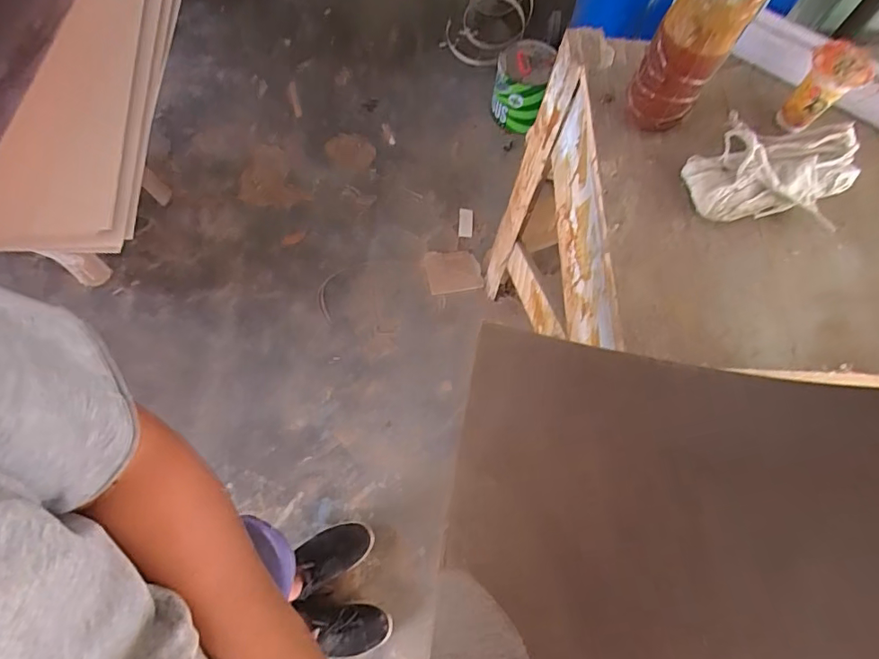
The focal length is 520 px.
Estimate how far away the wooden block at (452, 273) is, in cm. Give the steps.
Edges: (424, 272), (481, 272)
Physical span ≈ 16.8 cm
Span in pixels = 481 - 424 = 57 px
Distance from the camera = focal length * physical span / span in pixels = 520 * 16.8 / 57 = 153.3 cm
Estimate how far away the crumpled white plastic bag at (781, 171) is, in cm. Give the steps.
Edges: (685, 163), (858, 178)
Physical span ≈ 21.9 cm
Span in pixels = sqrt((858 - 685)^2 + (178 - 163)^2) = 174 px
Distance from the camera = focal length * physical span / span in pixels = 520 * 21.9 / 174 = 65.4 cm
